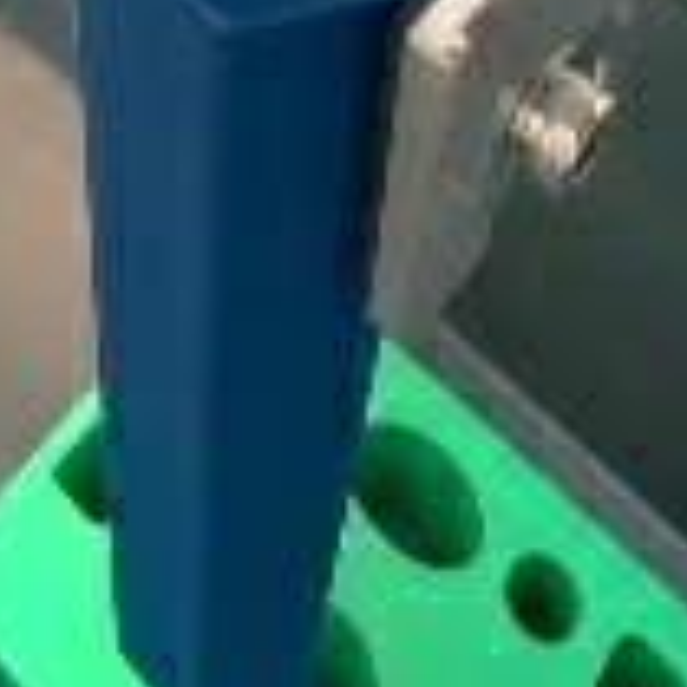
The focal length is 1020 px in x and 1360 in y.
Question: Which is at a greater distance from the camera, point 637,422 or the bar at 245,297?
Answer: point 637,422

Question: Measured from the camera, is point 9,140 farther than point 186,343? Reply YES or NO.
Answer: YES

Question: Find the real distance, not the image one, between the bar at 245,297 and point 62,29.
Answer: ~454 mm

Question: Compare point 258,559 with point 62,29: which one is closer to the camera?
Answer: point 258,559

